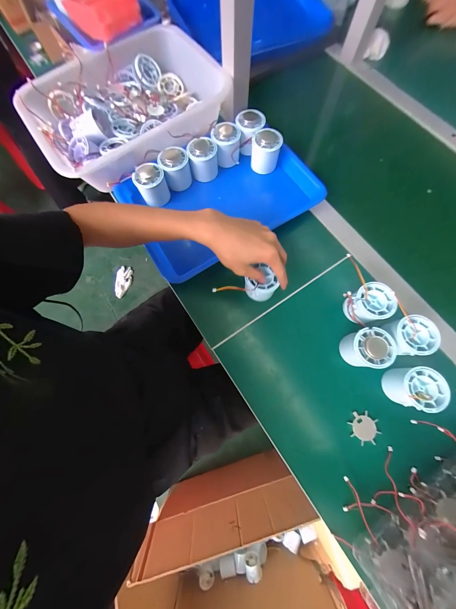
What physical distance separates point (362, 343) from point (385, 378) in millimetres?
80

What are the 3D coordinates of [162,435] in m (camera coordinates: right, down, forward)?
(-0.111, 0.222, 0.375)

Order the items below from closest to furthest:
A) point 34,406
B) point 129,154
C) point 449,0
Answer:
point 34,406, point 129,154, point 449,0

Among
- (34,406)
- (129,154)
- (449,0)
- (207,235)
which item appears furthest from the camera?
(449,0)

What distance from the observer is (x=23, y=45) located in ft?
1.810

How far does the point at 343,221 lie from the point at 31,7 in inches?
34.91

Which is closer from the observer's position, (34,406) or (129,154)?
(34,406)

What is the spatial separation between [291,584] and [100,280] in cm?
141.6

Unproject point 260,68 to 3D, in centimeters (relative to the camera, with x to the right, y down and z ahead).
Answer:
(7.8, -56.6, 53.2)

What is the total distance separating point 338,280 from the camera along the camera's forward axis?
0.414 metres

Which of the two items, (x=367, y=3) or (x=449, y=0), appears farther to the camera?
(x=449, y=0)

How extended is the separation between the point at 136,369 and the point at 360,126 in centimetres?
88.3

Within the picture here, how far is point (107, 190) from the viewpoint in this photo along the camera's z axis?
1.414 ft

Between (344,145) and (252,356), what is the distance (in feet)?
2.376

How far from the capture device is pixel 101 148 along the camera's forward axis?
0.399m

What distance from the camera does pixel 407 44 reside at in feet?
2.137

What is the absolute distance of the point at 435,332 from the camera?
1.019 ft

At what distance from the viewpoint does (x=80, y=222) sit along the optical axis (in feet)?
1.002

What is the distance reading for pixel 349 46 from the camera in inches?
20.14

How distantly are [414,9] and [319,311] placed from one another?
80.9cm

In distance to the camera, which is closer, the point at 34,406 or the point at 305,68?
the point at 34,406

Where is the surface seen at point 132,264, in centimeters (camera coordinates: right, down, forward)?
(-51.7, -21.8, 119.1)

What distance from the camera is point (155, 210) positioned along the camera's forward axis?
0.293 metres
